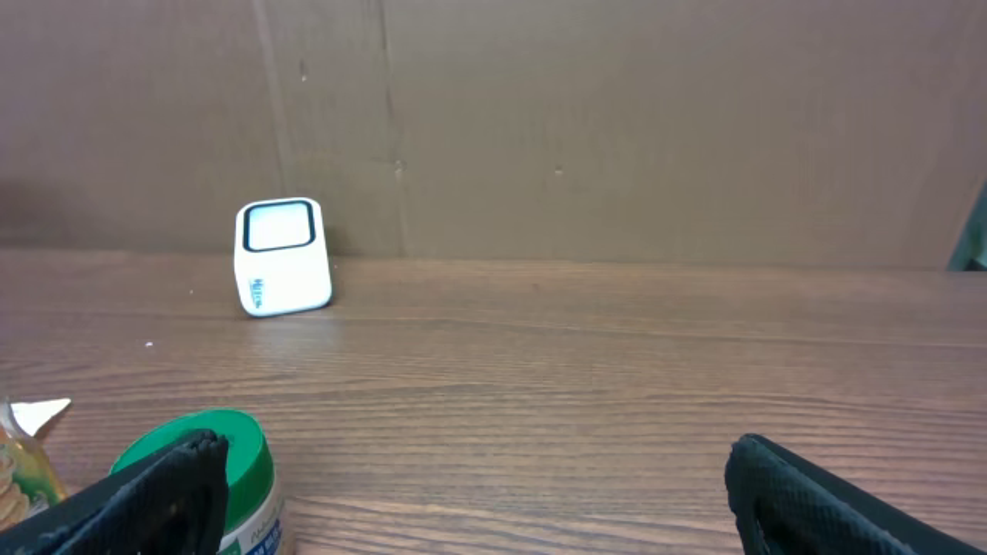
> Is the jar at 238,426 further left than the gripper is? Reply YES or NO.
YES
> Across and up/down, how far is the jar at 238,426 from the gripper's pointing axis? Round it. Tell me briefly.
You'd move 13 centimetres left and 10 centimetres down.
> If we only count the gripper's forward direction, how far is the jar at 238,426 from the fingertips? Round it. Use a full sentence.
Only counting the approach direction, the jar at 238,426 is forward of the fingertip plane by 12 centimetres.
